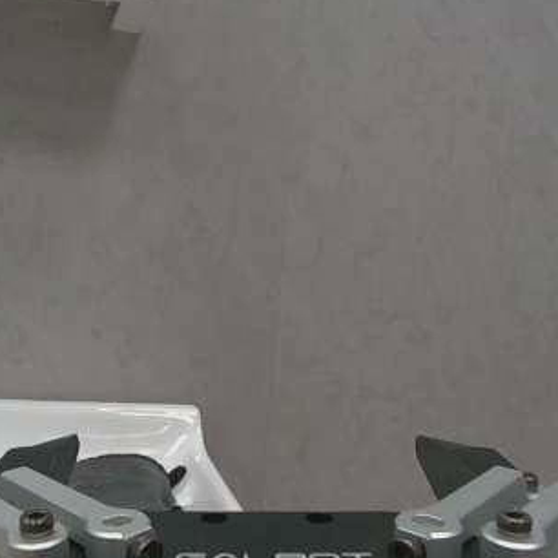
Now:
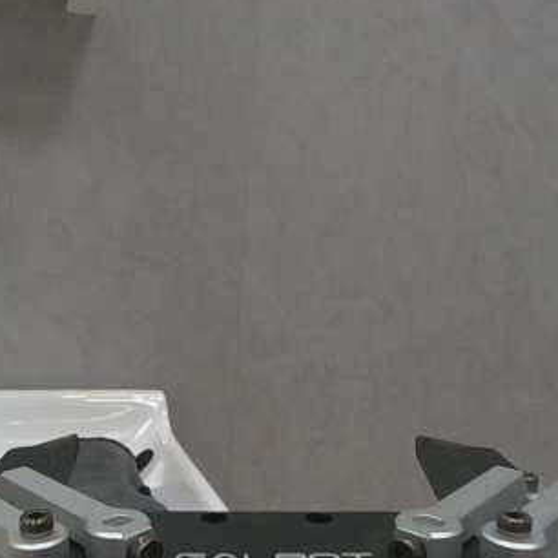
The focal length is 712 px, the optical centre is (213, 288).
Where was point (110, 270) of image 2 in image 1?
[148, 286]
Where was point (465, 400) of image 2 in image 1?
[501, 423]
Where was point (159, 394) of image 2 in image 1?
[193, 409]
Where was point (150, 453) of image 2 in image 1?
[182, 469]
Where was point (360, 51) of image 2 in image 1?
[404, 71]
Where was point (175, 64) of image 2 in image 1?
[219, 82]
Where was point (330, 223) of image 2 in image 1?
[370, 243]
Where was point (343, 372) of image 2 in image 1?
[378, 392]
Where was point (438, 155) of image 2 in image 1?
[481, 176]
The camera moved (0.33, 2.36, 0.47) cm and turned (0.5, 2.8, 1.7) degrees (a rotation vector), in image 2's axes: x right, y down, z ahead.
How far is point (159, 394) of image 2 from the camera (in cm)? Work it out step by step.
Same point in image 1: (193, 409)
Lens distortion: small
Corrected for the turn = (193, 409) rotated by (-0.5, -2.8, -1.7) degrees = (162, 417)
Disparity in y = 417 - 394 = 23 px
Pixels from centre = 417 - 288 = 129 px
Depth = (focal length · move down - pixels from centre · move ahead) / disparity = (712 · 2.36 - 129 · 0.47) / 23 = (1680.32 - 60.63) / 23 = 1619.69 / 23 = 70.4 cm
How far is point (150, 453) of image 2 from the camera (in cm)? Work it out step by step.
Same point in image 1: (182, 469)
Lens distortion: small
Corrected for the turn = (182, 469) rotated by (-0.5, -2.8, -1.7) degrees = (152, 478)
Disparity in y = 478 - 453 = 25 px
Pixels from centre = 478 - 288 = 190 px
Depth = (focal length · move down - pixels from centre · move ahead) / disparity = (712 · 2.36 - 190 · 0.47) / 25 = (1680.32 - 89.3) / 25 = 1591.02 / 25 = 63.6 cm
